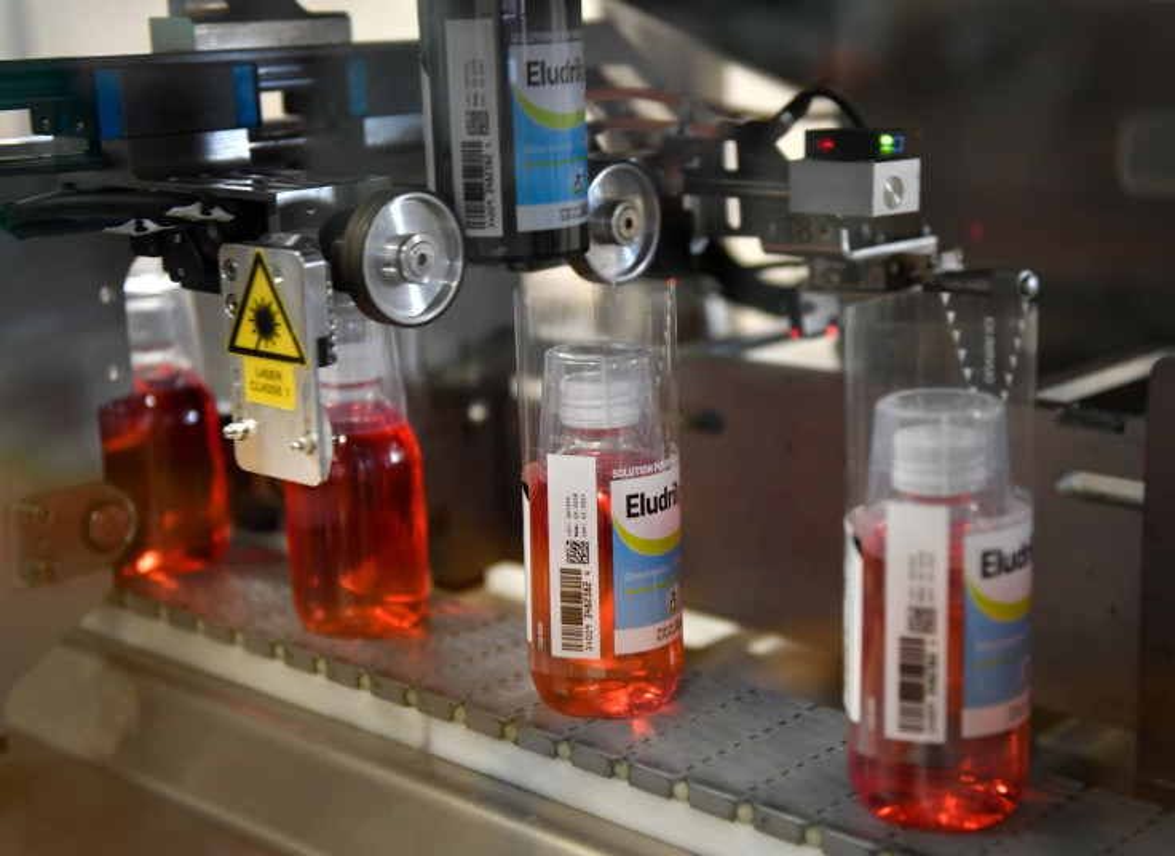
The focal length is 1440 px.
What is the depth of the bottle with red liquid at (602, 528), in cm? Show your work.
Edge pixels: (598, 342), (607, 716)
Physical span ≈ 20.5 cm
Span in pixels = √((607 - 598)² + (716 - 342)²) = 374 px
Depth = focal length × physical span / span in pixels = 1440 × 20.5 / 374 = 78.9 cm
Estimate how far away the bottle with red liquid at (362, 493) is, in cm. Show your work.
Edge pixels: (343, 296), (363, 636)
Physical span ≈ 22.5 cm
Span in pixels = √((363 - 343)² + (636 - 296)²) = 341 px
Depth = focal length × physical span / span in pixels = 1440 × 22.5 / 341 = 95.0 cm
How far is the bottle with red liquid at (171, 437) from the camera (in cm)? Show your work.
Edge pixels: (137, 258), (178, 570)
Physical span ≈ 23.4 cm
Span in pixels = √((178 - 137)² + (570 - 258)²) = 315 px
Depth = focal length × physical span / span in pixels = 1440 × 23.4 / 315 = 107.0 cm
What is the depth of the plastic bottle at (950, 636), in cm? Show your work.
Edge pixels: (936, 389), (936, 831)
Physical span ≈ 20.7 cm
Span in pixels = 831 - 389 = 442 px
Depth = focal length × physical span / span in pixels = 1440 × 20.7 / 442 = 67.4 cm
